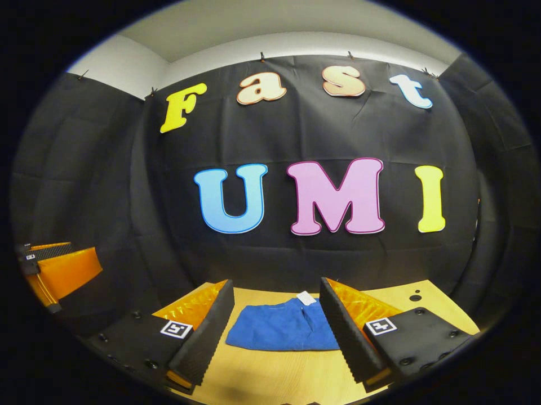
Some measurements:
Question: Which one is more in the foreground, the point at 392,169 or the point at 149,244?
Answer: The point at 392,169, by the look of it.

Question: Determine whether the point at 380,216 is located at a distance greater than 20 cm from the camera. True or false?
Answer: True

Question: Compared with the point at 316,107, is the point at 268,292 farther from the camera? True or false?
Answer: True

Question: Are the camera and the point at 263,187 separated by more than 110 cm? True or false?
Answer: False

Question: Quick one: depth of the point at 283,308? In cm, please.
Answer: That's 58.5 cm.

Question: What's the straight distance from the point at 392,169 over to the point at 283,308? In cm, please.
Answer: Approximately 74.5 cm.

